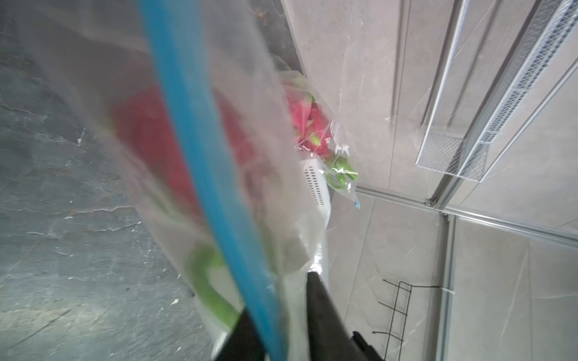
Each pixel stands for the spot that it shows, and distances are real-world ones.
Input: Compute the norm of the vector from the spot at pixel (495, 300) to the spot at pixel (492, 267).
Output: 10 cm.
Input: Compute the norm of the vector from the spot at pixel (118, 268) to the spot at pixel (113, 186).
Output: 9 cm.
Input: Compute the norm of the vector from the spot at pixel (66, 281) to the spot at pixel (232, 269).
Output: 23 cm.
Input: Range to the spot at pixel (113, 186)?
Output: 22 cm.
Input: Looking at this photo, would you say the spot at pixel (495, 300) is nearer to the camera than the spot at pixel (66, 281)?
Output: No.
Input: For the spot at pixel (118, 268) and the spot at pixel (232, 269), whose distance to the camera is larger?
Output: The spot at pixel (118, 268).
Input: For this image, determine the depth of the spot at pixel (157, 258).
Output: 27 cm.
Input: distance camera the spot at pixel (492, 267)
Output: 70 cm.
